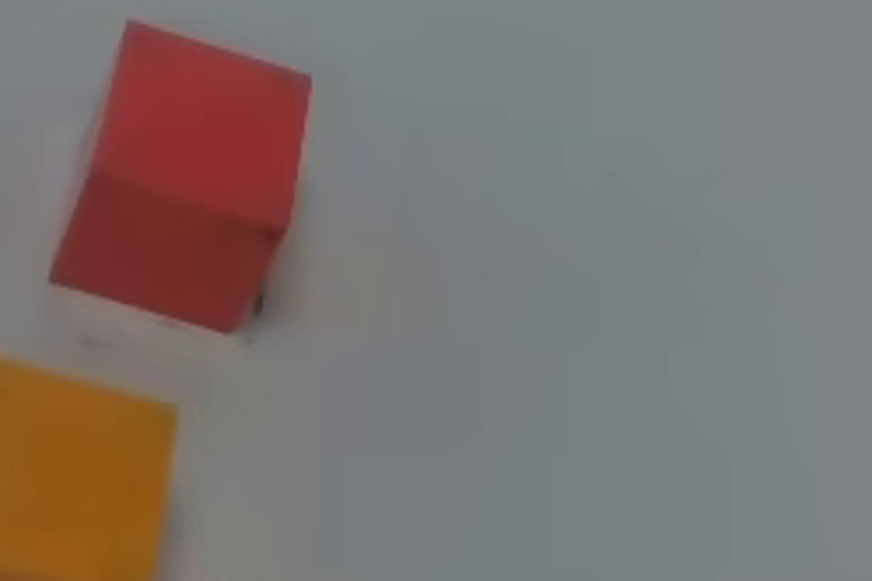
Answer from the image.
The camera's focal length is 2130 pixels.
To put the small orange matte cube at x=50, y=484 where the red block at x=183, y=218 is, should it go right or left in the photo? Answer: Right
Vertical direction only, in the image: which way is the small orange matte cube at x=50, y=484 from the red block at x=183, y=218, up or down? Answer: Down
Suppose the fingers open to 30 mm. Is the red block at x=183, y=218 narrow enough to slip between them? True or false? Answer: False
